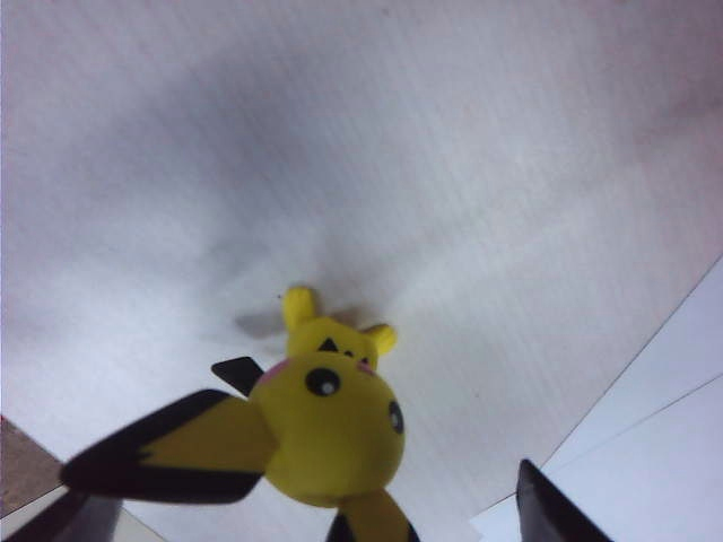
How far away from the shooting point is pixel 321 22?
0.341ft

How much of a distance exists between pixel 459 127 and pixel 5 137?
3.84 inches

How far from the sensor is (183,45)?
10.4cm

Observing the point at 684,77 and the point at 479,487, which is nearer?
the point at 684,77

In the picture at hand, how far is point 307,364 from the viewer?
0.331 feet

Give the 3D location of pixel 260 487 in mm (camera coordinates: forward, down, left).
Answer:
(163, 69, 34)

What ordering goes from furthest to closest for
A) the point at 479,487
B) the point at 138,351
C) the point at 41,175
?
the point at 479,487 > the point at 138,351 > the point at 41,175

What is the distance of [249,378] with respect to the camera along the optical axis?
125mm

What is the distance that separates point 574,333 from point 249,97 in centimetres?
10.7

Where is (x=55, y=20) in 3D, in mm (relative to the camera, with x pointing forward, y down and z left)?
(100, -48, 61)

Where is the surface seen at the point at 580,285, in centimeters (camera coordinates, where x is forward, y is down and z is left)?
(13.9, 0.4, -5.7)

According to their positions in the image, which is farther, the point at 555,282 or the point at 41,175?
the point at 555,282

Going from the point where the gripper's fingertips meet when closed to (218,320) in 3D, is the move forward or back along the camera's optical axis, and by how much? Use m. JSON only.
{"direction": "forward", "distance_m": 0.038}

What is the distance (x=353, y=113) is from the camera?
0.113m

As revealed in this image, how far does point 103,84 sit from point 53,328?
6.3 cm

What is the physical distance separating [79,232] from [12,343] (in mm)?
38

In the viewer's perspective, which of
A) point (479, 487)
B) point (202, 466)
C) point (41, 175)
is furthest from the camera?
point (479, 487)

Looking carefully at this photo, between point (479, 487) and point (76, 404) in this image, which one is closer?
point (76, 404)

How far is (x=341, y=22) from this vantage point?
4.11 inches

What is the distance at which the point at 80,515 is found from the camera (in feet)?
0.257

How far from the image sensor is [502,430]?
161mm

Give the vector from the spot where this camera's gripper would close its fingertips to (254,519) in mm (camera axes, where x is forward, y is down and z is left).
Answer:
(74, 45, 28)

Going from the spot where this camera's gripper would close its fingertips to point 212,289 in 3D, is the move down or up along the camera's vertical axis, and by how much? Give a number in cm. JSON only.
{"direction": "up", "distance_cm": 3.2}

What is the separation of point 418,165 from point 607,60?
0.152 ft

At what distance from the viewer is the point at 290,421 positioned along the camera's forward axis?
0.093 meters

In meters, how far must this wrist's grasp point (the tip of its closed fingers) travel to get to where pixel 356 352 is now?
0.030
